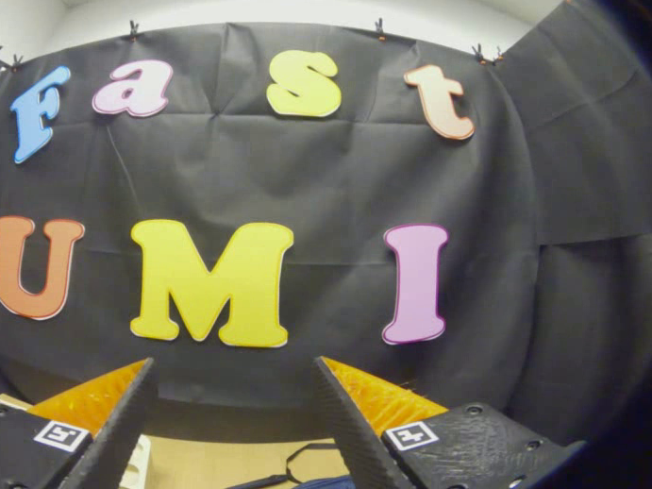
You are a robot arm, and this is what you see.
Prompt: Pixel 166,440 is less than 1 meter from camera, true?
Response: yes

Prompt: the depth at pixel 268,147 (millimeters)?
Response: Close to 663 millimeters.

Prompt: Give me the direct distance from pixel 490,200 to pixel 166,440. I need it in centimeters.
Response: Approximately 111.1 centimeters.

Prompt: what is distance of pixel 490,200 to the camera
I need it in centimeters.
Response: 75.7 centimeters, roughly.

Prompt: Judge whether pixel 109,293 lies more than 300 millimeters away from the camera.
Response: yes

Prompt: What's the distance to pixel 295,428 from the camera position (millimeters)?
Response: 608 millimeters.

